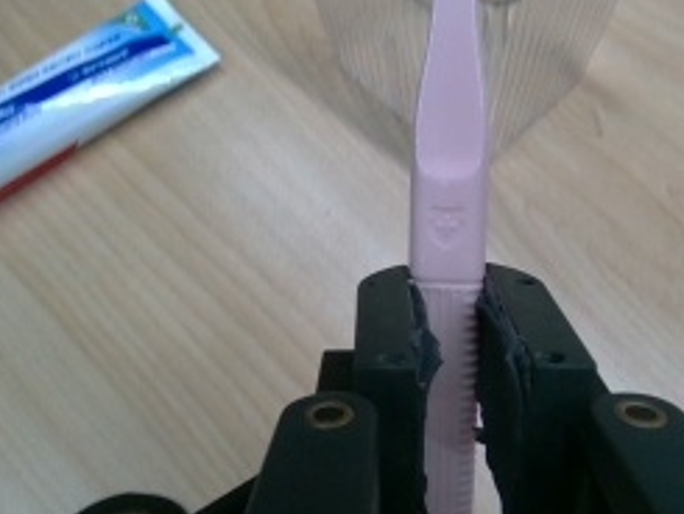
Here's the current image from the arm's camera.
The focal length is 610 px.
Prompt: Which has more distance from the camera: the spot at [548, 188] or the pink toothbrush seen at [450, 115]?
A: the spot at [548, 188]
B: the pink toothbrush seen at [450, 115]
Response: A

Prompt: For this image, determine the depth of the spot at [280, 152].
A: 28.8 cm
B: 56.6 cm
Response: A

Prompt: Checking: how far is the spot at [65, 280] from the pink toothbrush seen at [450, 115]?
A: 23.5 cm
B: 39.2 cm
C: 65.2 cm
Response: A

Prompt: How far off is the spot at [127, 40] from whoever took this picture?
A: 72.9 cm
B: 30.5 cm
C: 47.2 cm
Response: B

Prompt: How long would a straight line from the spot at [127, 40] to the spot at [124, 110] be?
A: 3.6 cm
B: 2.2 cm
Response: A

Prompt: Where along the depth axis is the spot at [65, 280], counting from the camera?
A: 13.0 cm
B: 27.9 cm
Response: B

